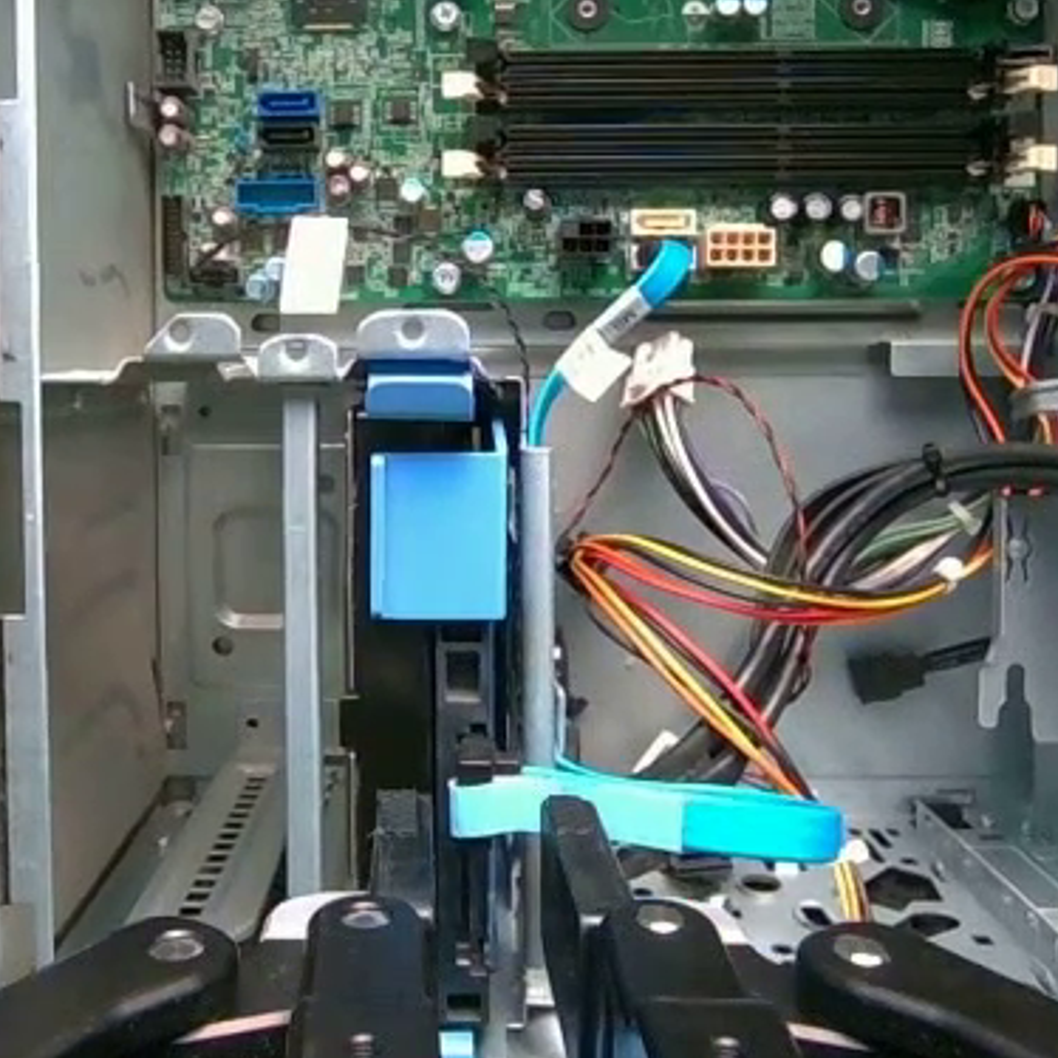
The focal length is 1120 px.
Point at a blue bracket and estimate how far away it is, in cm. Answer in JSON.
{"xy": [663, 816], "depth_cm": 16.1}
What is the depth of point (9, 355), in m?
0.165
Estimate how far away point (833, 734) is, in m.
0.327
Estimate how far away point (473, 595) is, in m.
0.174
